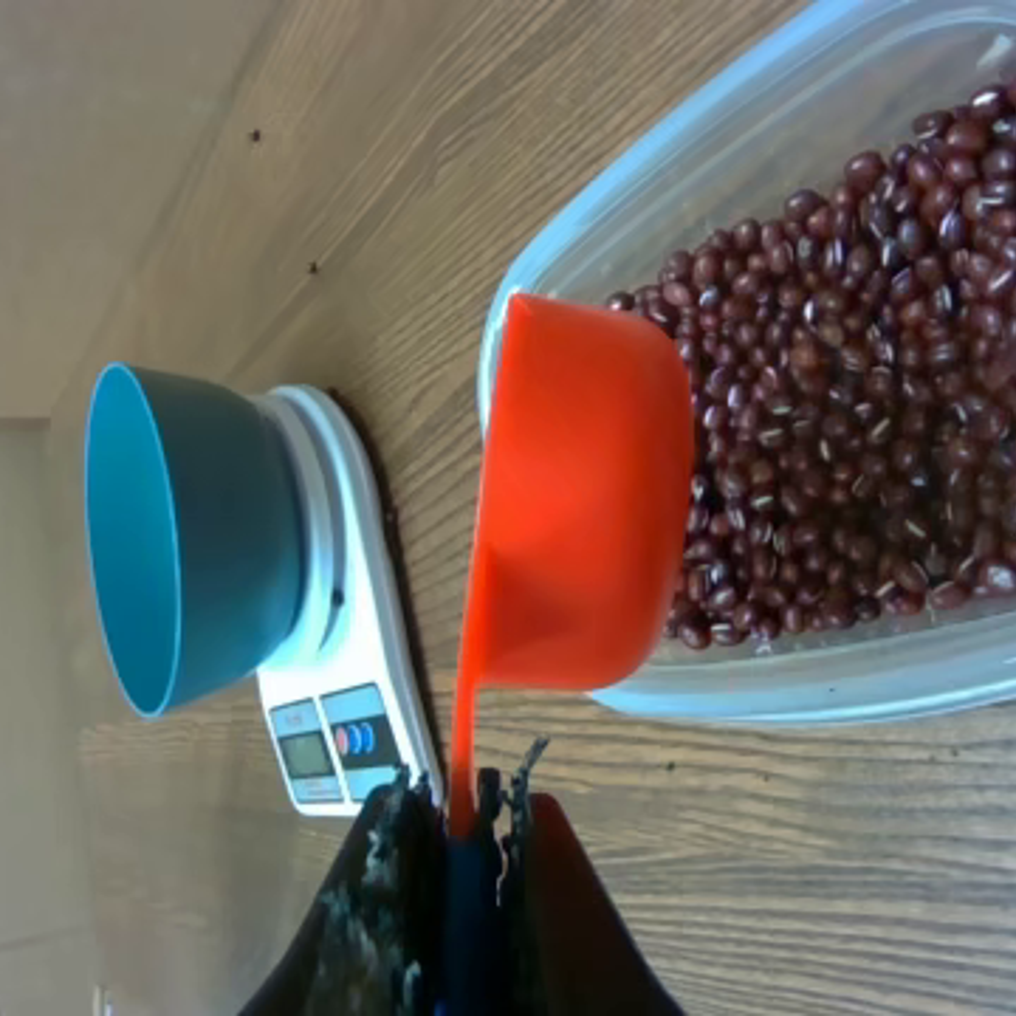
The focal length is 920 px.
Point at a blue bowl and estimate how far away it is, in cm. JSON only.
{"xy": [193, 503], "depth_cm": 36.8}
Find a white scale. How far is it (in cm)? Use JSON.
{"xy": [337, 678], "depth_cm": 44.3}
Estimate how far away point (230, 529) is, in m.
0.380
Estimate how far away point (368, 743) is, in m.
0.427
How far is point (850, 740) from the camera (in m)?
0.241
